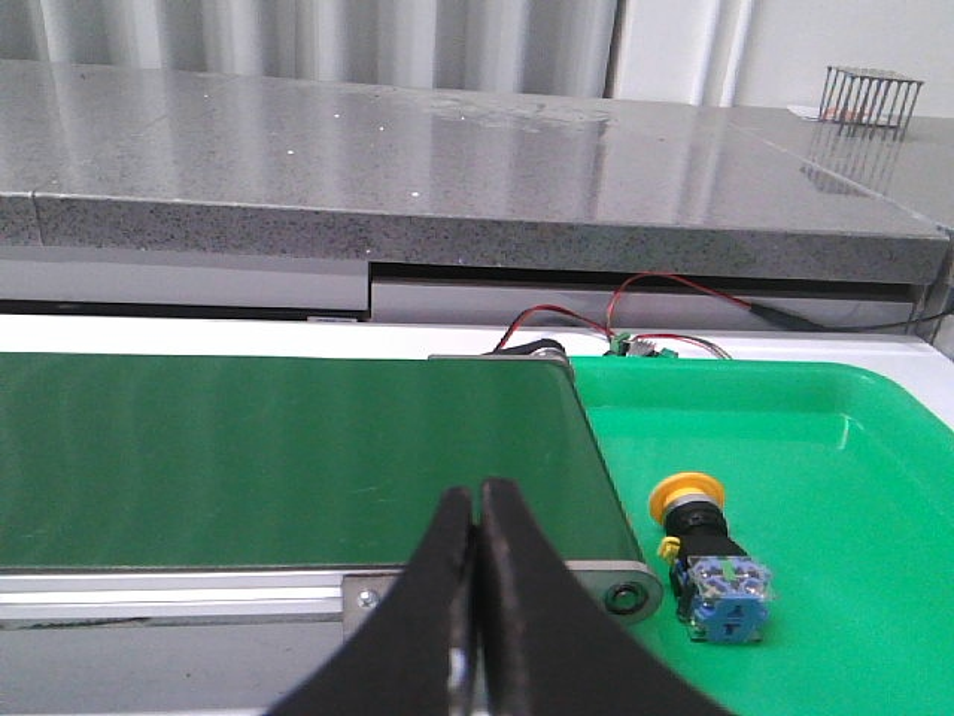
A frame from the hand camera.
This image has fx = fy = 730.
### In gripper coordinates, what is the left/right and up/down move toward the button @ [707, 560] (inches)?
3.9 inches right; 5.3 inches down.

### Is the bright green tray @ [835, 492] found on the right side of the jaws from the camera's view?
Yes.

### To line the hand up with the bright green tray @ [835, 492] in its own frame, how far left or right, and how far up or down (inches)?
8.0 inches right; 6.2 inches down.

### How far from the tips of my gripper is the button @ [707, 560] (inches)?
Approximately 9.5 inches.

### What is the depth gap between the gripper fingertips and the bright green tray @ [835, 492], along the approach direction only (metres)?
Approximately 0.269 metres.

